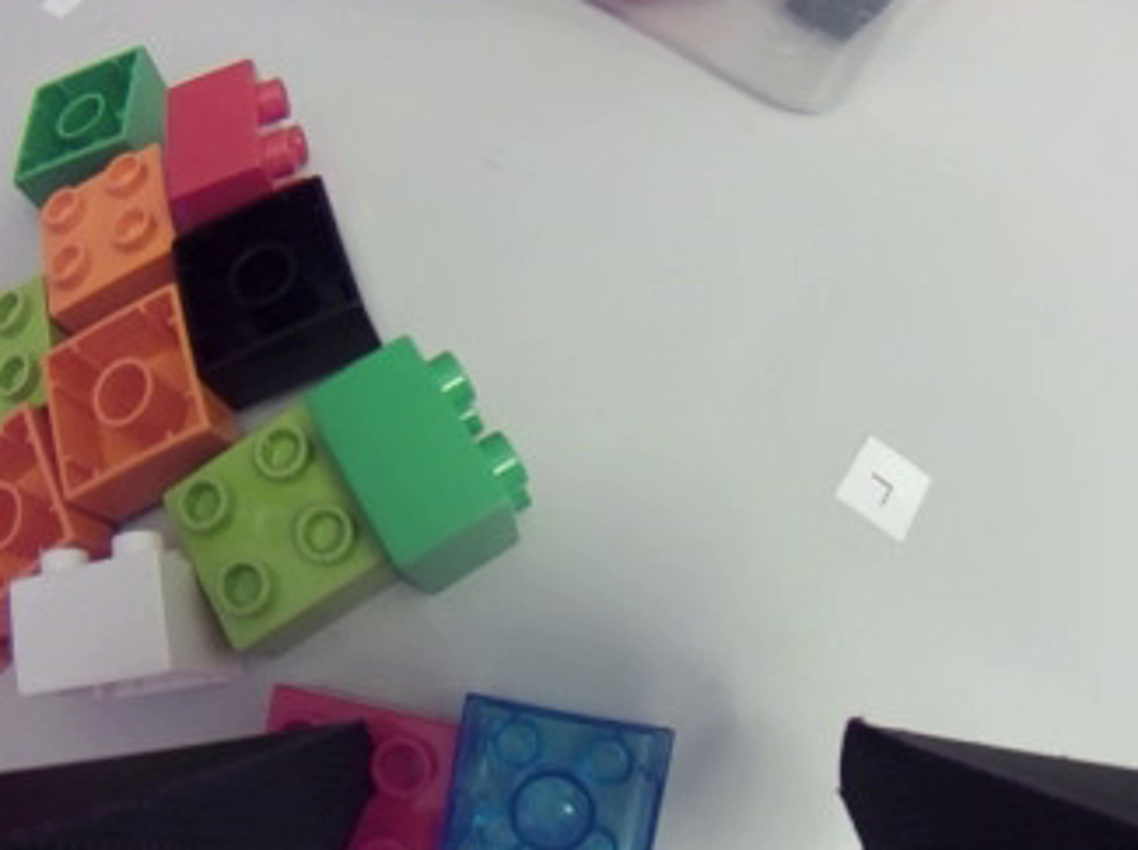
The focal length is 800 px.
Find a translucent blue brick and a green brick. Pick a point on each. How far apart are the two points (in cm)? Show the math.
Translucent blue brick: at (558, 771), depth ~ 10.6 cm
Green brick: at (278, 543), depth ~ 12.0 cm
Offset across the image ~ 5.6 cm
Depth offset = 12.0 - 10.6 = 1.4 cm
Total distance = sqrt(offset across the image**2 + depth offset**2) = sqrt(5.6**2 + 1.4**2) = 5.8 cm
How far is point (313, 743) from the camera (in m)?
0.085
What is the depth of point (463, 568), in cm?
13.4
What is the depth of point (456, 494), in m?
0.112
